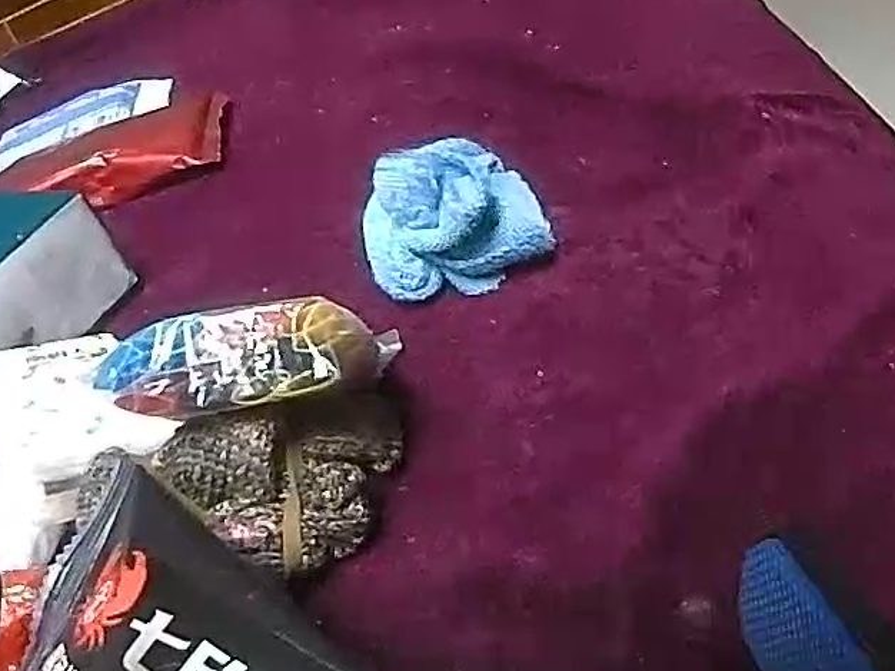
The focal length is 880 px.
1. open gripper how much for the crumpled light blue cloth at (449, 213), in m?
0.057 m
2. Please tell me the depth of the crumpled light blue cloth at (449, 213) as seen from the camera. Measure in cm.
25.6 cm
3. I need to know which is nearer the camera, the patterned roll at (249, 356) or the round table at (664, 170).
the patterned roll
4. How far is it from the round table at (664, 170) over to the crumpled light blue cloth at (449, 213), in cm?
8.5 cm
